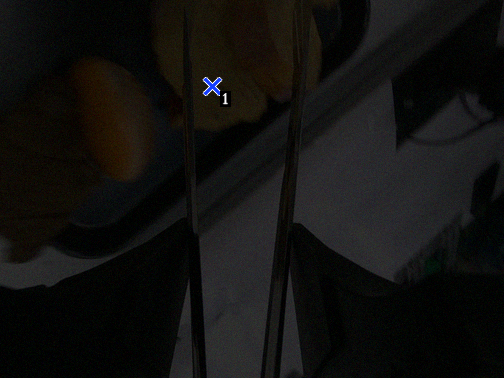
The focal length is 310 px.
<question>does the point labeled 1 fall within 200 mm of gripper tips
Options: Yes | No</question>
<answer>Yes</answer>
